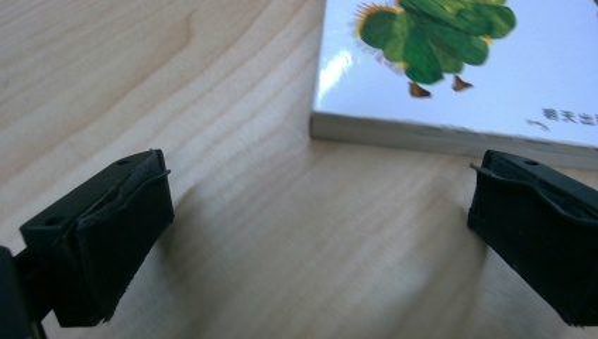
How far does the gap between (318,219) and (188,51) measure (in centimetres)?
8.4

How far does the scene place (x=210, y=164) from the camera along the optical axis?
0.103m

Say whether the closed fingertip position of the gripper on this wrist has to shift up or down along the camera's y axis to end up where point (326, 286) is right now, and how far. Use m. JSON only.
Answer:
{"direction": "down", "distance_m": 0.027}

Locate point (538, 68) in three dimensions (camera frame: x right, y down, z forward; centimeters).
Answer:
(8.6, -3.6, 10.9)

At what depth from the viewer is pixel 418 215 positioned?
9.7 centimetres

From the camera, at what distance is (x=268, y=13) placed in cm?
12.9

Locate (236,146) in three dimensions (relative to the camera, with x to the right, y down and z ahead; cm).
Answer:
(-2.1, -0.8, 10.5)

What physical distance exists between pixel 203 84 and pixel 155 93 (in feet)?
0.059

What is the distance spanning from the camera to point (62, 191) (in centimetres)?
9.8

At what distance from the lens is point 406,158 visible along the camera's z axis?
0.342ft

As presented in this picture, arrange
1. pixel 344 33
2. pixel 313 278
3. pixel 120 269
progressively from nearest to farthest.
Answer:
pixel 120 269, pixel 313 278, pixel 344 33

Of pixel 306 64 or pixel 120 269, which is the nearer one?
pixel 120 269

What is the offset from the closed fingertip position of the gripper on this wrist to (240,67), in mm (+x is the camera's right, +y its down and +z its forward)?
(-33, -46, 6)

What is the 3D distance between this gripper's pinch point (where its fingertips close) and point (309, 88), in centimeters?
3.8

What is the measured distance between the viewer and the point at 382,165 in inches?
4.06

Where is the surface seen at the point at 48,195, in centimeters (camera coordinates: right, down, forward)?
(-8.0, 0.9, 9.7)

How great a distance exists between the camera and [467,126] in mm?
97

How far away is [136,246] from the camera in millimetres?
69

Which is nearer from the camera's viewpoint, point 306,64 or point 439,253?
point 439,253

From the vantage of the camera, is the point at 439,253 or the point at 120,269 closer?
the point at 120,269

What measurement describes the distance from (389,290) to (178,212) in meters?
0.068

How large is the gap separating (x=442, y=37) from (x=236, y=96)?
0.260ft

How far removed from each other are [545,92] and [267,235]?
0.348 feet

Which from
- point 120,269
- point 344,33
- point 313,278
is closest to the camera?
point 120,269

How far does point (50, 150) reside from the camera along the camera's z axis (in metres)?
0.104

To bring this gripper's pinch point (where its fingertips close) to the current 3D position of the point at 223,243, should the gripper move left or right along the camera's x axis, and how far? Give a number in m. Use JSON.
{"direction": "left", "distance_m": 0.033}
